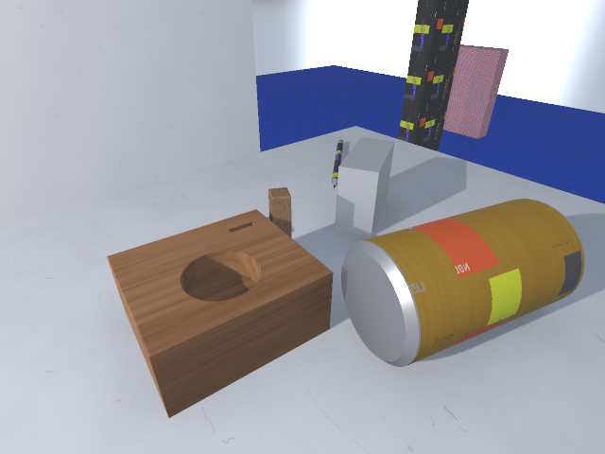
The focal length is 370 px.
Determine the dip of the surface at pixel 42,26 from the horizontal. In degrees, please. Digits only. 90
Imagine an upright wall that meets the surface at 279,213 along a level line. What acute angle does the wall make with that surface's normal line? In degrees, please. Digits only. 90
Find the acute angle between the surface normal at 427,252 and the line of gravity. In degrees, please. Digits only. 14
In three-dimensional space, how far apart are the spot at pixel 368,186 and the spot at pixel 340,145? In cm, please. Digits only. 20.0
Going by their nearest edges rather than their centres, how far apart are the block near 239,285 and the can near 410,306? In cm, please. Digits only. 1.1
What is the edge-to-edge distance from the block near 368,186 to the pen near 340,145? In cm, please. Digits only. 2.1
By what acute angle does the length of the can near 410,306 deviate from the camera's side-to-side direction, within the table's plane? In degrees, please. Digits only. 24
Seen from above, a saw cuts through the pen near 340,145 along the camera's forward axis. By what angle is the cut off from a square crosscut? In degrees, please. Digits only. 82
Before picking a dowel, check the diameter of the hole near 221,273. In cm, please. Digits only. 4.2
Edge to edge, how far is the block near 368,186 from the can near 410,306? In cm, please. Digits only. 6.2
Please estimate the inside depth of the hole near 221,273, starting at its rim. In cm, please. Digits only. 1.7
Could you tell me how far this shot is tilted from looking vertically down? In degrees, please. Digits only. 58
